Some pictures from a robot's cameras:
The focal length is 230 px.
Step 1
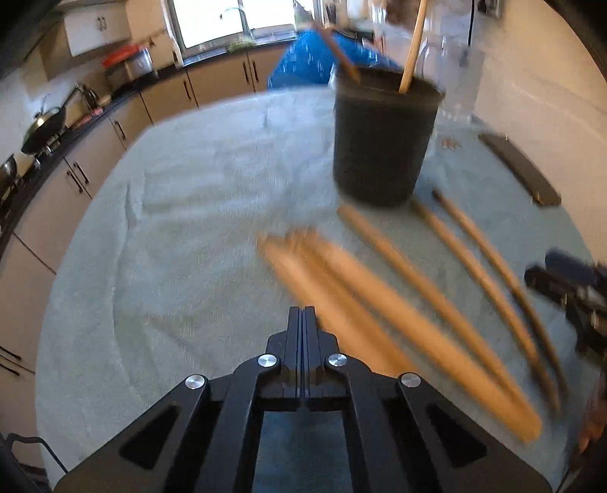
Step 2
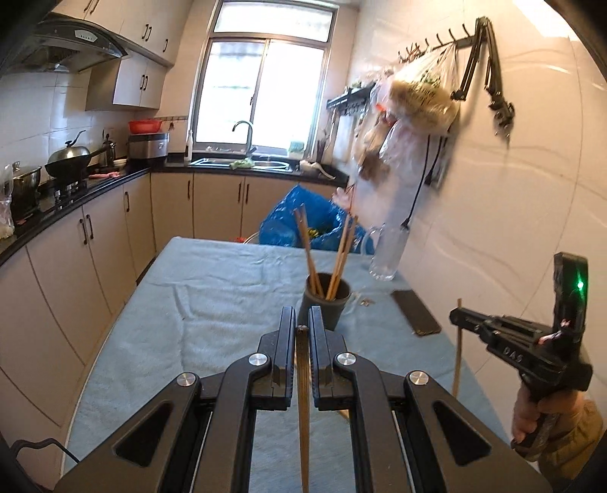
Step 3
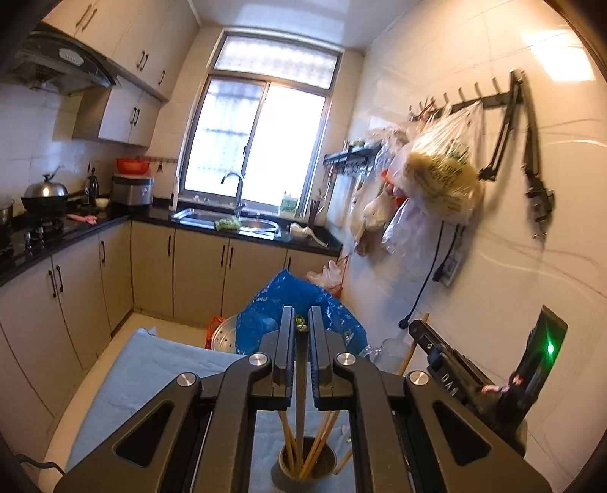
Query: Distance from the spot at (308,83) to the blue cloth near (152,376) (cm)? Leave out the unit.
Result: 227.3
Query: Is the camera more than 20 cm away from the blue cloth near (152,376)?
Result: yes
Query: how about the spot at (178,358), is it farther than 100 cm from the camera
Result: no
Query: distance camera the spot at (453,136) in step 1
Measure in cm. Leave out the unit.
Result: 25.8
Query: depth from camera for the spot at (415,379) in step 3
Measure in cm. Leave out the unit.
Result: 6.4
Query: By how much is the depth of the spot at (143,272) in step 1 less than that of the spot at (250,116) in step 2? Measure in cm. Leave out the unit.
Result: 164.8
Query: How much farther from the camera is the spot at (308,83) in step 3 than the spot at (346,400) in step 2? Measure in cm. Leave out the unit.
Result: 164.3
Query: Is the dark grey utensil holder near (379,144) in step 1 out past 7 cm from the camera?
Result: yes
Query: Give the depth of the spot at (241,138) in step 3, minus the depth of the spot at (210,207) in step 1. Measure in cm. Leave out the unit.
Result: 160.9
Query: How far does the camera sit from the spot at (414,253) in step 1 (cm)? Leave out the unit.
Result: 15.8
